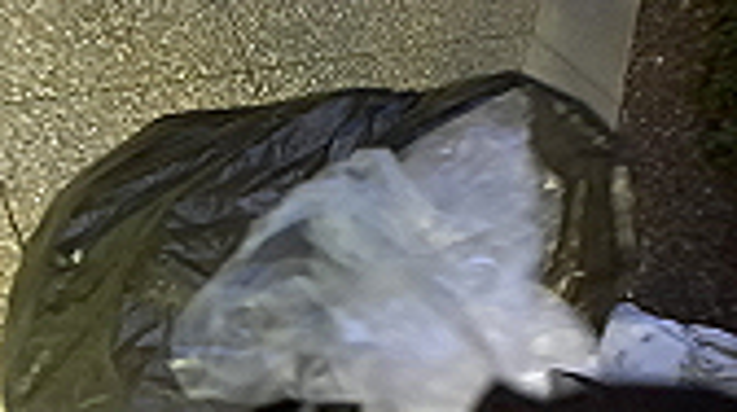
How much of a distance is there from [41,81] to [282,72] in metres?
0.381

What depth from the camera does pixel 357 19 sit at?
2.673ft

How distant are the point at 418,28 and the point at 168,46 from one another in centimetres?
50.2

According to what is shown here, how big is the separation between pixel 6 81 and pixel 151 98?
319mm

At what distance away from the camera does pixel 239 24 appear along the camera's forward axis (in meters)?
0.724

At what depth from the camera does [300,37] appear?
76.0 cm

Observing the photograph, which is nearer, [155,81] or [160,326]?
[160,326]

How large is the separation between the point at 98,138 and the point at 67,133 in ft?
0.205

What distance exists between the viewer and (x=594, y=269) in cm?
17.6

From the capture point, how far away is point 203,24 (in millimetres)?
689

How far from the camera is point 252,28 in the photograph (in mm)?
731

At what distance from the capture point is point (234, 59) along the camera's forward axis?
2.318ft

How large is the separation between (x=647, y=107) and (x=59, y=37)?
1.458 metres

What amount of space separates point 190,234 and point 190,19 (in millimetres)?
648

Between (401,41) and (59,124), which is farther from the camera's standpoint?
(401,41)

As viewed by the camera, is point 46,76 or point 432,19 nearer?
point 46,76

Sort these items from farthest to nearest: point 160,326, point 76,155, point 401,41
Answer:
point 401,41 > point 76,155 > point 160,326

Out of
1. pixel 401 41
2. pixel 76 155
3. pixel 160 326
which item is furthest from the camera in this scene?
pixel 401 41

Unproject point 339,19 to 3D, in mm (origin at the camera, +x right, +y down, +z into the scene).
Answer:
(-57, -375, 800)

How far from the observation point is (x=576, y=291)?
175 mm

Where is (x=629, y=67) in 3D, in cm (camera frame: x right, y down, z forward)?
(81.2, -43.1, 123.6)

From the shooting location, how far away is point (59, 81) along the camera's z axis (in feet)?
2.068

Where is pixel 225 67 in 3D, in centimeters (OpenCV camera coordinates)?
(-24.0, -23.4, 67.1)
